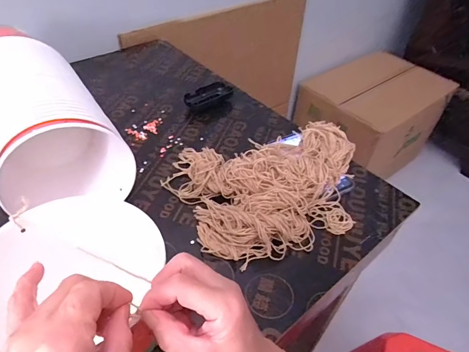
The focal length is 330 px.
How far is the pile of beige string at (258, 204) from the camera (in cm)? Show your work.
Edges: (161, 184), (354, 145)
Real size ≈ 32.3 cm
Size in the image = √((354 - 161)² + (184 - 145)²) = 197 px
Distance from the camera = focal length × real size / size in the image = 330 × 32.3 / 197 = 54.1 cm
